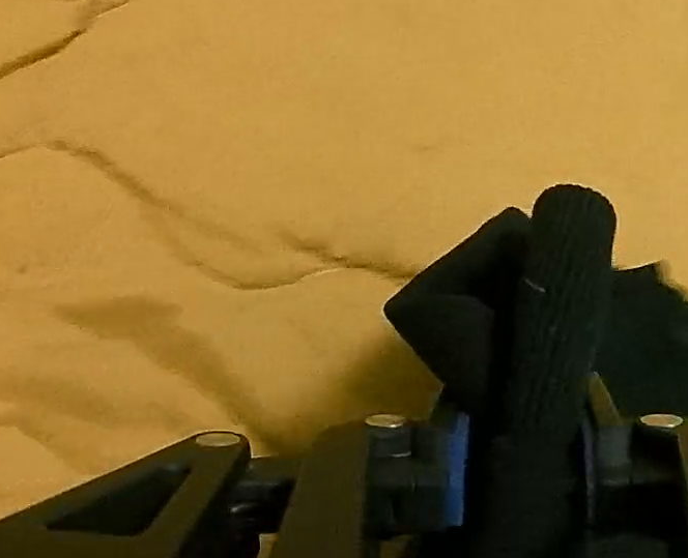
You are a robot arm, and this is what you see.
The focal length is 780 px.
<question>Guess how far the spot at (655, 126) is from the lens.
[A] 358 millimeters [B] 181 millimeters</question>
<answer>A</answer>
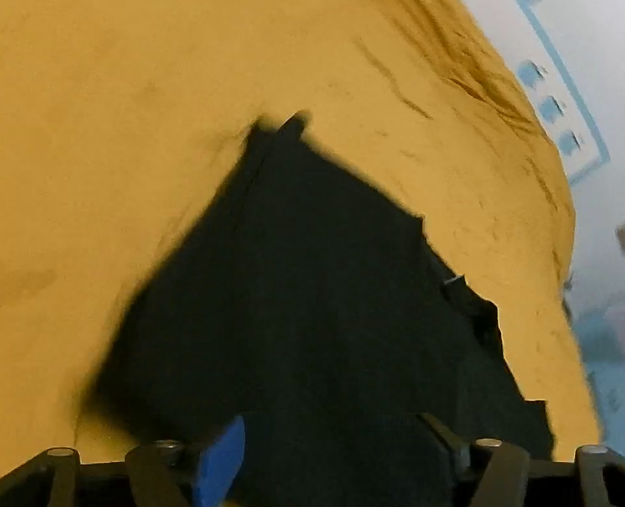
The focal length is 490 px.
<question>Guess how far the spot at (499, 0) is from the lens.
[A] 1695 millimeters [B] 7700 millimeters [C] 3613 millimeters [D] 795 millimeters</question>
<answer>A</answer>
